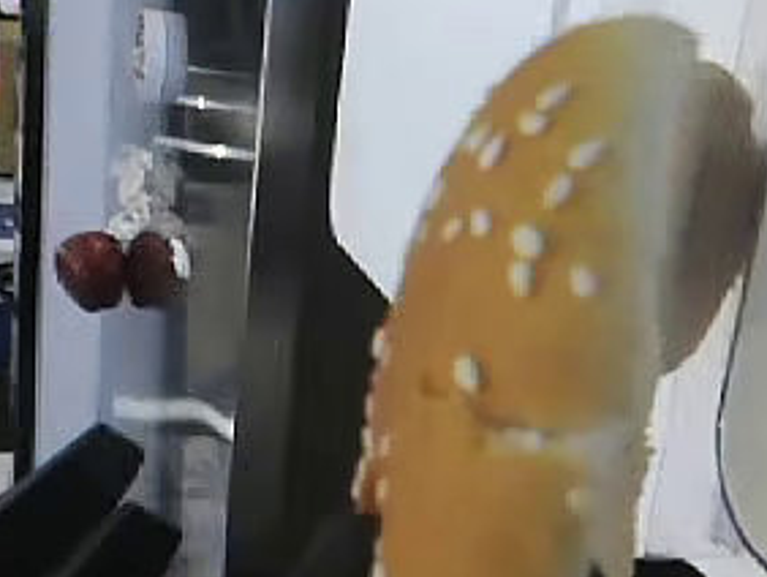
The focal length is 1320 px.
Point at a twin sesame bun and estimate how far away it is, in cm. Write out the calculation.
Pixel: (577, 254)
Opposite edges: (396, 307), (652, 398)
Size in pixels = √((652 − 396)² + (398 − 307)²) = 272 px
Physical size ≈ 2.0 cm
Depth = focal length × physical size / size in pixels = 1320 × 2.0 / 272 = 9.7 cm
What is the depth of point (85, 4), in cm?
153.7
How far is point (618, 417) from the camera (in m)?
0.091
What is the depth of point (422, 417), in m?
0.093
